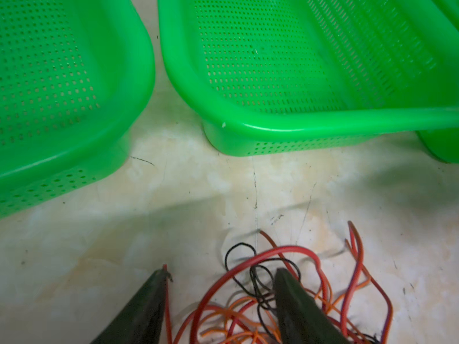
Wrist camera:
Operator: does the tool need to go right to center on the green basket at (49,66)
Yes or no?
Robot: No.
Operator: The green basket at (49,66): still ahead of the fingertips after they advance 5 in in the direction they face? Yes or no?
Robot: Yes.
Operator: What up/down adjustment of the end effector, in its own frame, centers it on the green basket at (49,66)? [inches]
Robot: Up 3.4 in.
